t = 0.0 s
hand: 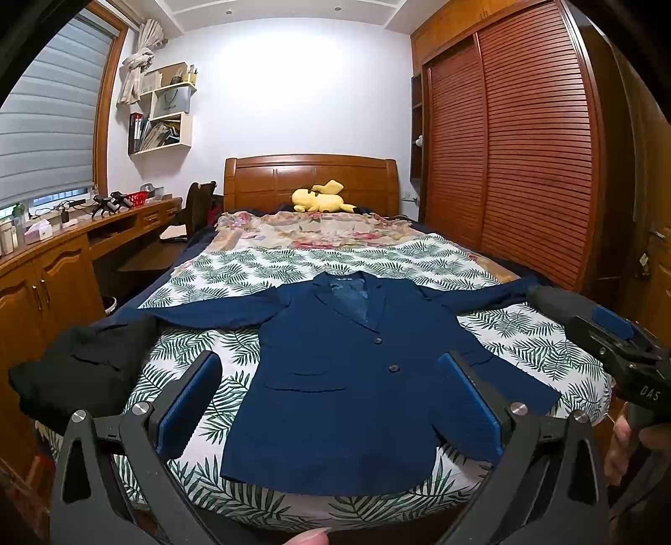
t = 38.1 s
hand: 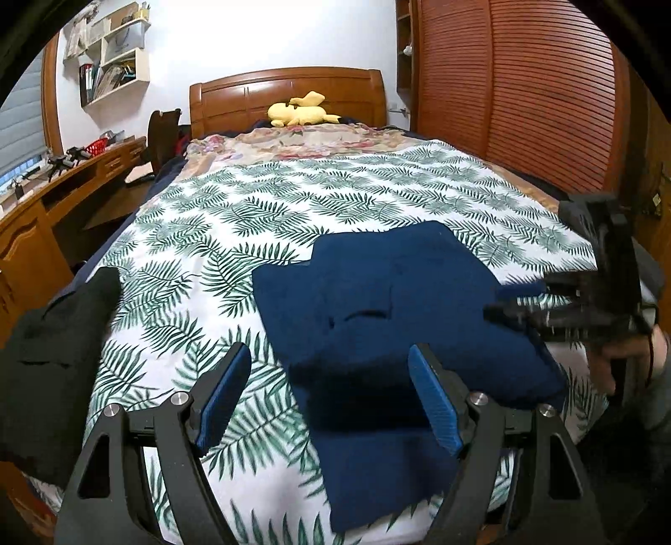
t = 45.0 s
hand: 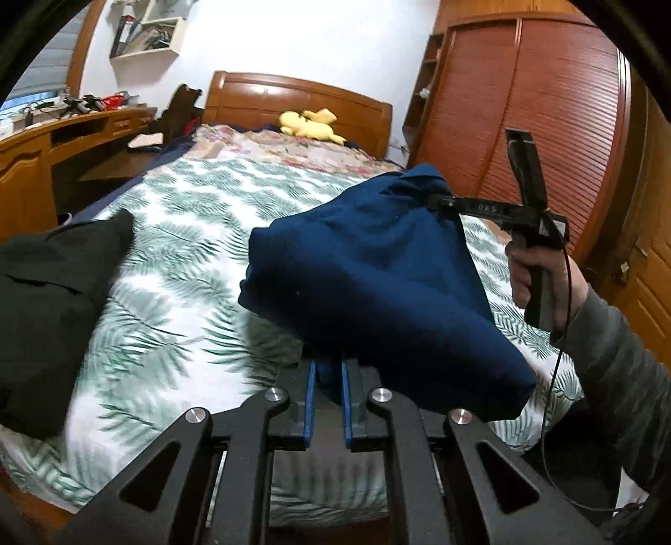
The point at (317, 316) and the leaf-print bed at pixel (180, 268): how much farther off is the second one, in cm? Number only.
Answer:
17.2
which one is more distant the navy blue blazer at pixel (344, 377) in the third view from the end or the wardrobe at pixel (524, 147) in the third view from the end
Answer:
wardrobe
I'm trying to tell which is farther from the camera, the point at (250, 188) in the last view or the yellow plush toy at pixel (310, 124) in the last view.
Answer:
yellow plush toy at pixel (310, 124) in the last view
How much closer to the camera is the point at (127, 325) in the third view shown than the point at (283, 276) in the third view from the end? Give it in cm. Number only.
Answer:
62.4
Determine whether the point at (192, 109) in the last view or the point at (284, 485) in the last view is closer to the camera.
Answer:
point at (284, 485) in the last view
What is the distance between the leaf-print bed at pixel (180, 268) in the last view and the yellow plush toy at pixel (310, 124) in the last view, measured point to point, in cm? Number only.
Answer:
153.4
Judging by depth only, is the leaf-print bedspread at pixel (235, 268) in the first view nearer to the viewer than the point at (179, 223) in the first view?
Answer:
Yes
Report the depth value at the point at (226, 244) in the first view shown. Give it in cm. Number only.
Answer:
116.9
